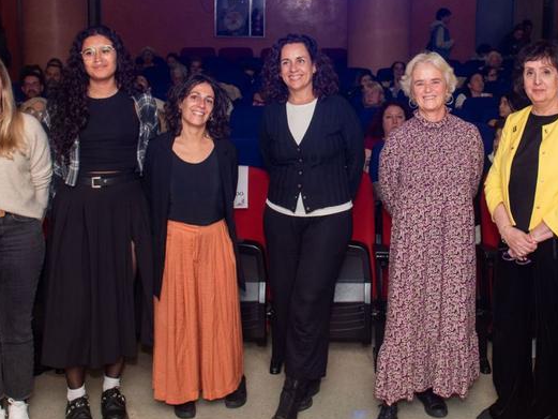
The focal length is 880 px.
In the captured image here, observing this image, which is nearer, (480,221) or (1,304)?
(1,304)

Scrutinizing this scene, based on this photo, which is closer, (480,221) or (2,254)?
(2,254)

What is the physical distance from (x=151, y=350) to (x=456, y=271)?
1.83 metres

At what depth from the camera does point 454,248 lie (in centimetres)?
358

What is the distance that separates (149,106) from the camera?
12.3ft

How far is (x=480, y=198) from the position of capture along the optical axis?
461 cm

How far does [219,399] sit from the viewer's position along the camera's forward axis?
4015mm

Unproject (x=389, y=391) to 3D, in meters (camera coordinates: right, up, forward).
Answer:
(0.46, -0.76, 3.68)

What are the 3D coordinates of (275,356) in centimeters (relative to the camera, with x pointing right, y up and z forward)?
(-2, -72, 431)

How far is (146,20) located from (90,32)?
1446 centimetres

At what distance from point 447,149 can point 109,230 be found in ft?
4.68

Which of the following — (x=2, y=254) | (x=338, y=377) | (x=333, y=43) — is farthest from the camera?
(x=333, y=43)

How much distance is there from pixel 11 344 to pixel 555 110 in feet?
7.84

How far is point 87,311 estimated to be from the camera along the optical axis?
12.2 feet

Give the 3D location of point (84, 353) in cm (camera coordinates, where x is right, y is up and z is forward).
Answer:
(-83, -61, 373)

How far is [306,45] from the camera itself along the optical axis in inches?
147

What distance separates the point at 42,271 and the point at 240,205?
1.36 metres

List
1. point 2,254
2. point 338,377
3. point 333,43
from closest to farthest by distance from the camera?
1. point 2,254
2. point 338,377
3. point 333,43

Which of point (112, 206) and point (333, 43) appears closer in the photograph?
point (112, 206)

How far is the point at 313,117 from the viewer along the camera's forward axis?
3.73 m

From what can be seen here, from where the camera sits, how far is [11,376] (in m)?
3.64

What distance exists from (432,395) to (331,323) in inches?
32.4

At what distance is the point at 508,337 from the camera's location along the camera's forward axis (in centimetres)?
370
